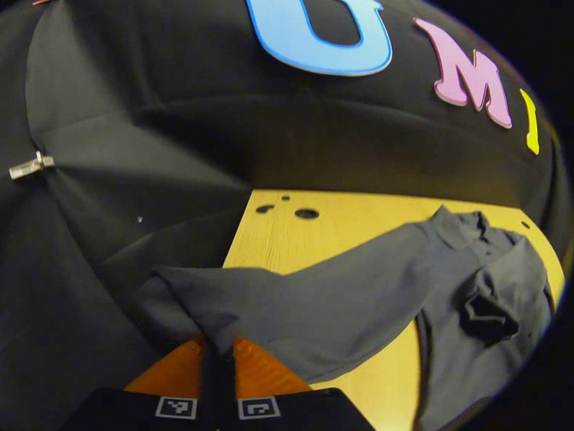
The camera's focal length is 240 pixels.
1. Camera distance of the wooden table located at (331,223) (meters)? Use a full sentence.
From the viewpoint of this photo, the wooden table located at (331,223) is 0.472 m away.
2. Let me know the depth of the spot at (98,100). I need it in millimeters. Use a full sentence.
The camera sees the spot at (98,100) at a depth of 319 mm.
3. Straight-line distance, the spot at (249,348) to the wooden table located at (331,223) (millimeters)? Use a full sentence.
In the real scene, the spot at (249,348) and the wooden table located at (331,223) are separated by 382 mm, point to point.
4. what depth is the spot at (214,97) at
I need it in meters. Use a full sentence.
From where the picture was taken, the spot at (214,97) is about 0.406 m away.
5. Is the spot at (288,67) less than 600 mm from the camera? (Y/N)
Y
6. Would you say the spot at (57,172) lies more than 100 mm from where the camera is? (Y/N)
Y
